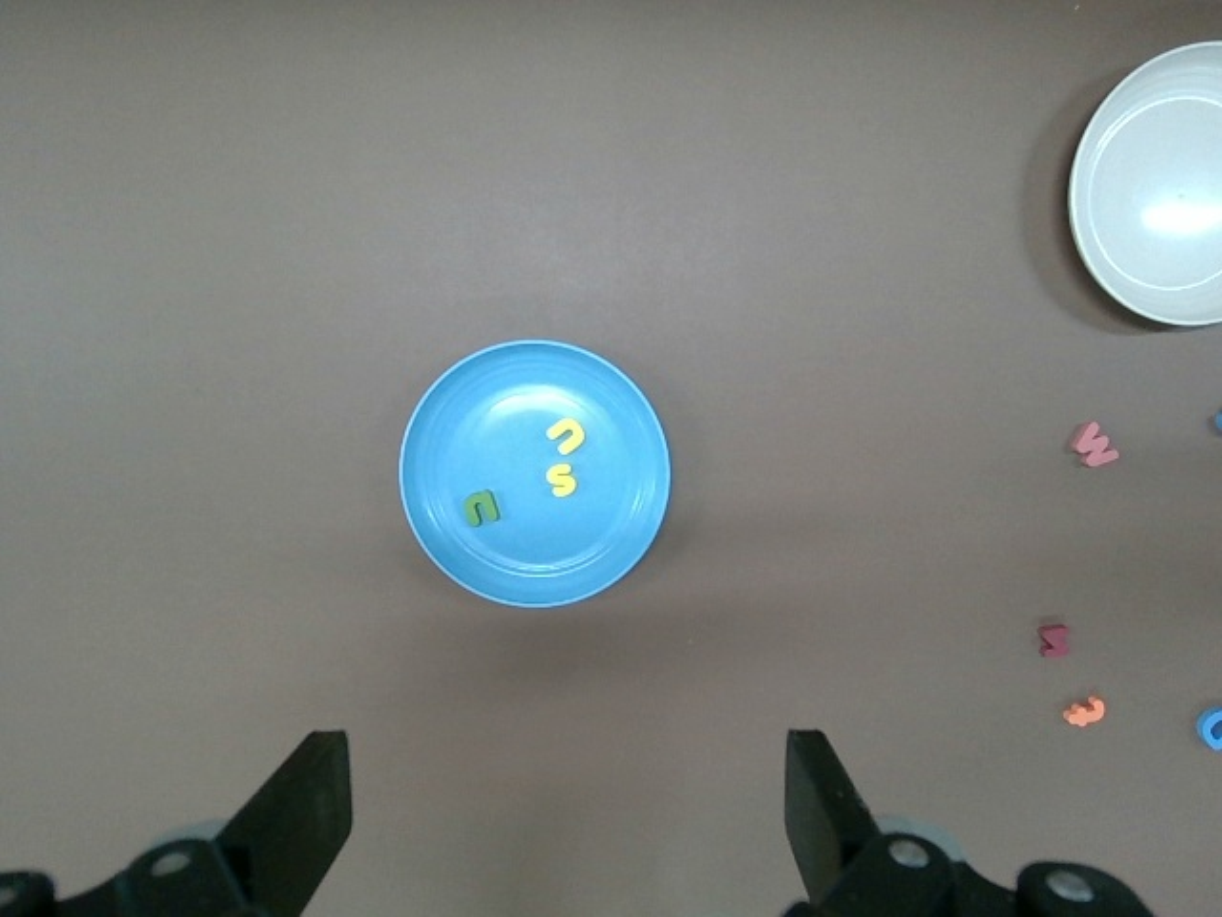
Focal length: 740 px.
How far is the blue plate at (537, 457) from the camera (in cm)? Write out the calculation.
Real size: about 19.6 cm
Edge pixels: (401, 473), (669, 473)
Size in pixels = 669 - 401 = 268 px
Depth = focal length * real size / size in pixels = 740 * 19.6 / 268 = 54.1 cm
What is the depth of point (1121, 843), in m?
0.619
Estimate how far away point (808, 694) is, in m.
0.594
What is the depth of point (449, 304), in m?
0.549
